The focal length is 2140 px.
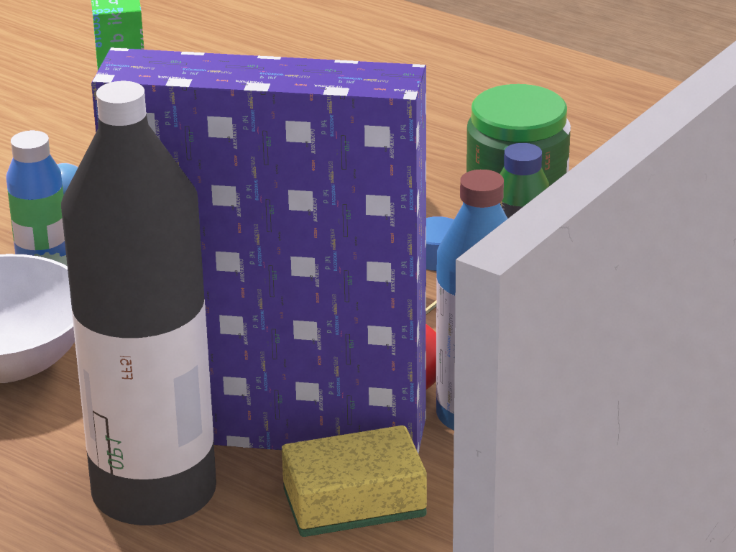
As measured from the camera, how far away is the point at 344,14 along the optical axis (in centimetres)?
214.4

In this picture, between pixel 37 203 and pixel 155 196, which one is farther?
pixel 37 203

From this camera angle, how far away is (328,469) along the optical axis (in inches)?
57.15

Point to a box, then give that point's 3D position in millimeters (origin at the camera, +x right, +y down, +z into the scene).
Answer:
(300, 234), at (-45, -28, 1434)

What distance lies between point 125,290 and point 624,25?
112.79 inches

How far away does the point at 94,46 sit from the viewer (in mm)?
2091

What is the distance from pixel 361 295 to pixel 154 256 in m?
0.166

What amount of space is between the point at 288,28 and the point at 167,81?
2.420ft

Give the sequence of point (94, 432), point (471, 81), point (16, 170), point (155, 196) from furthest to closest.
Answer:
1. point (471, 81)
2. point (16, 170)
3. point (94, 432)
4. point (155, 196)

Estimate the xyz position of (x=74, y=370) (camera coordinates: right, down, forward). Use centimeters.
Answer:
(-22.3, 7.2, 162.3)

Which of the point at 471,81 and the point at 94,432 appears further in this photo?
the point at 471,81

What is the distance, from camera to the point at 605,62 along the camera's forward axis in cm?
204.6

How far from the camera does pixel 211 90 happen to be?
138.4 centimetres

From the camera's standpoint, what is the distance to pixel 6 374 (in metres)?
1.572

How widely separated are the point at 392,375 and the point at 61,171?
1.461 feet

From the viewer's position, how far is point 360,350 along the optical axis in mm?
1477

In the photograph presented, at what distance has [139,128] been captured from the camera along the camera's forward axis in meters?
1.337

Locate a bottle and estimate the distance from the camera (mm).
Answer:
(35, 196), 1716 mm

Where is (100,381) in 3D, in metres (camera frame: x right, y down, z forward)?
(-0.177, 0.069, 1.409)
